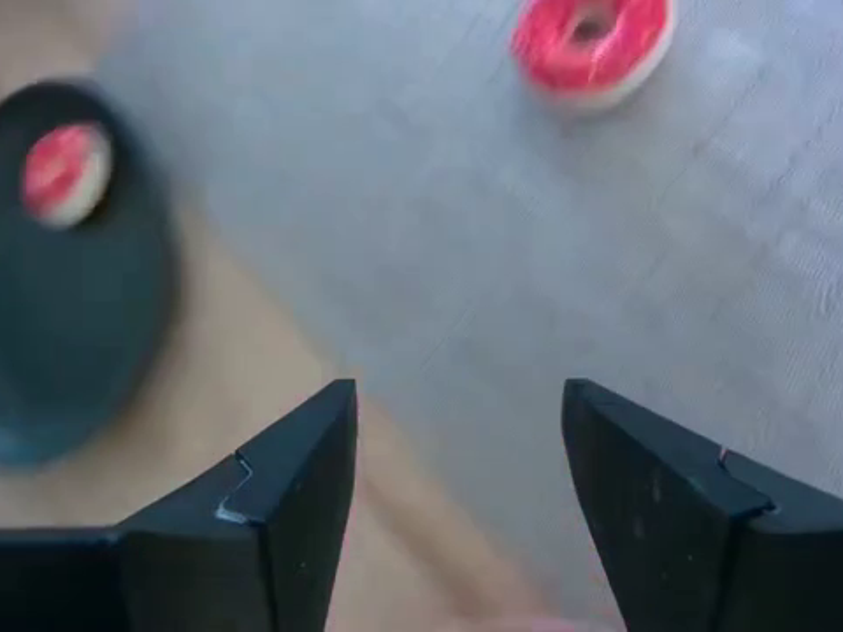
(1) What's the forward offset of the black plate at pixel [43, 301] from the fingertips along the tool axis? Roughly is fine.
Solution: 19 cm from the fingertips.
(2) Along the approach direction, how far is the red donut at pixel [589, 44] past the fingertips? Roughly is fine.
Solution: Estimated 11 cm.
(3) Please say whether the red donut at pixel [589, 44] lies to the right of the robot's hand.
Solution: Yes
